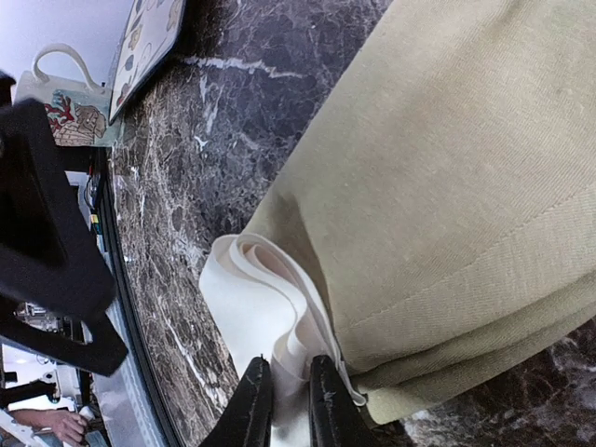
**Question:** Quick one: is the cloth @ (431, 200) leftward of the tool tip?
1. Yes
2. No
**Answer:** 2

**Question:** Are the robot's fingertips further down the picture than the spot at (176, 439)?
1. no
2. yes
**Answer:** 1

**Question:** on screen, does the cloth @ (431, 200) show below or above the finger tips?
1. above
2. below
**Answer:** 1

